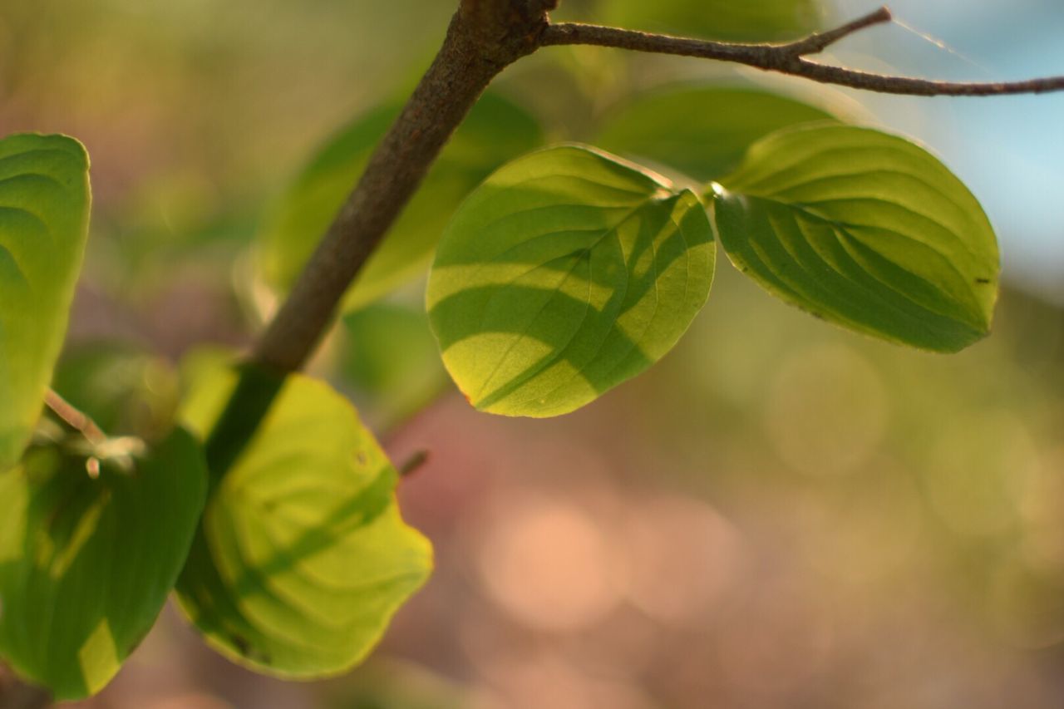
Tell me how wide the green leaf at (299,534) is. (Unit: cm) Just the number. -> 4.6
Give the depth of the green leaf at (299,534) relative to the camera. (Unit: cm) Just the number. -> 22.3
